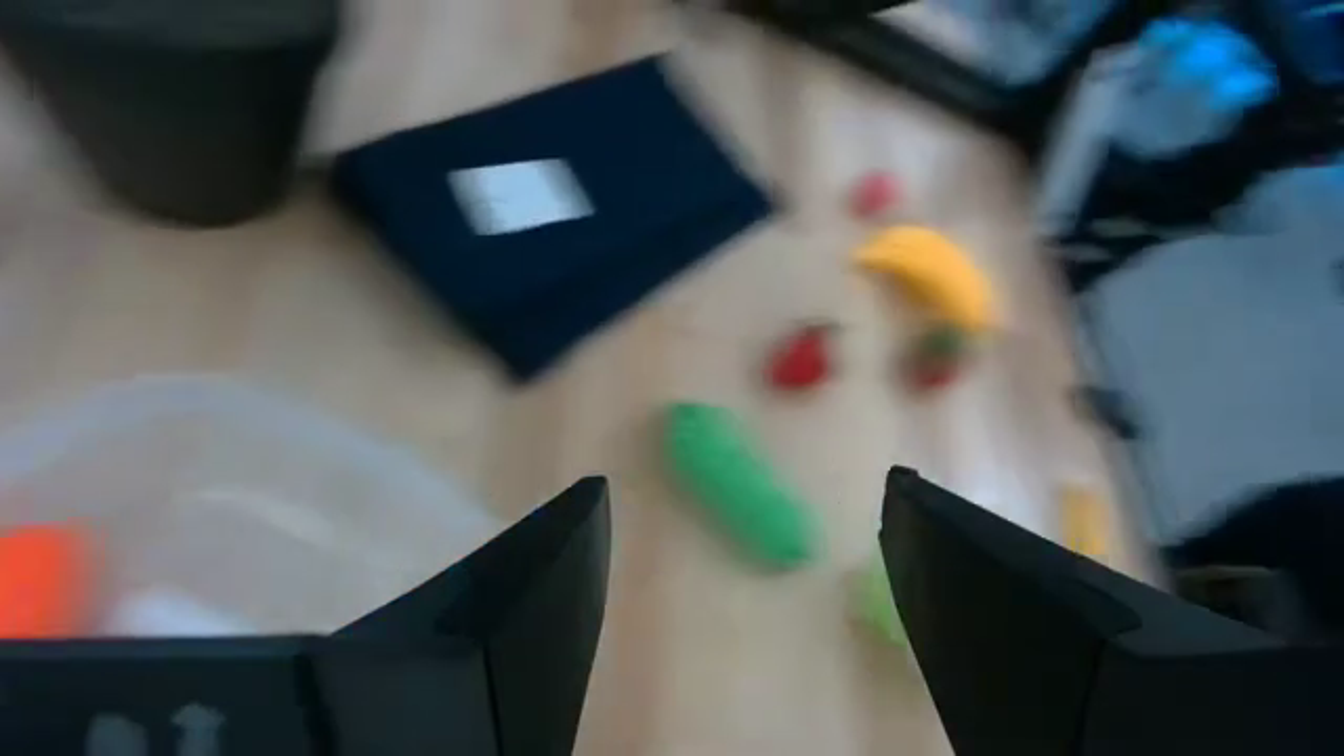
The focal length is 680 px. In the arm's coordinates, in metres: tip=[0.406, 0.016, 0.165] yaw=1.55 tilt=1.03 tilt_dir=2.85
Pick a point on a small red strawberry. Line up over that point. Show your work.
Small red strawberry: at (801, 358)
Spot straight below the gripper: (508, 697)
Offset right in the image ≈ 0.116 m
Offset up in the image ≈ 0.162 m
Image right, in the arm's axes = (cos(yaw), sin(yaw)) = (cos(1.55), sin(1.55)) = (0.021, 1.000)
Image up, in the arm's axes = (-sin(yaw), cos(yaw)) = (-1.000, 0.021)
Move = offset right · image right + offset up · image up = 0.116 · (0.021, 1.000) + 0.162 · (-1.000, 0.021) = (-0.160, 0.119) m
Goal = tip + move = (0.406, 0.016) + (-0.160, 0.119) = (0.246, 0.135) m
Length of the move = √((-0.160)² + 0.119²) = 0.199 m
Lined up already (within 0.02 m)? 0.199 ≥ 0.02, so no
